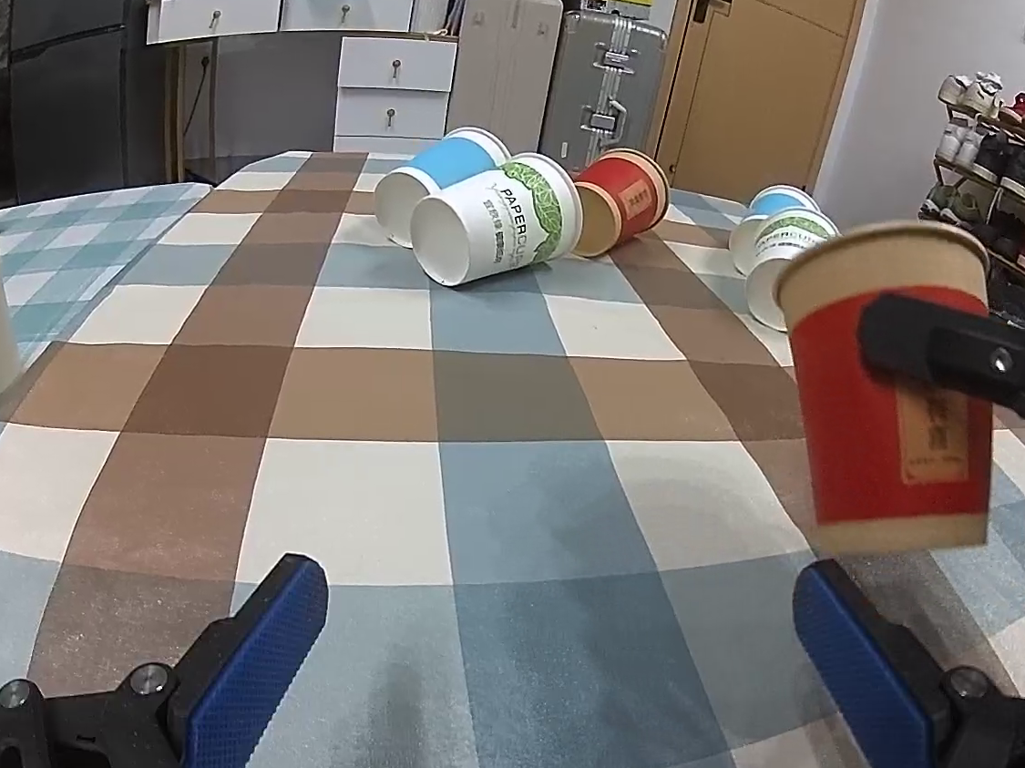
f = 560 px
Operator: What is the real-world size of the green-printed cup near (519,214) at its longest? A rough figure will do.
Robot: 10 cm
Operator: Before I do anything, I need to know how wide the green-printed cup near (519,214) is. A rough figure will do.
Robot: 6 cm
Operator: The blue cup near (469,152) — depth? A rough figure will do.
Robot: 35 cm
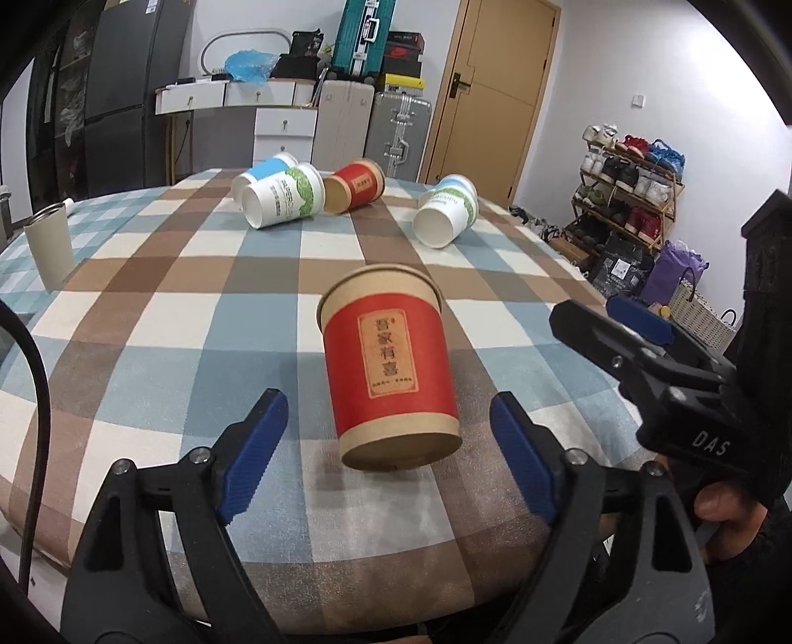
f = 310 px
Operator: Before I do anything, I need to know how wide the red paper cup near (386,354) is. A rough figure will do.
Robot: 6 cm
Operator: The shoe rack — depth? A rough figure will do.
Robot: 178 cm
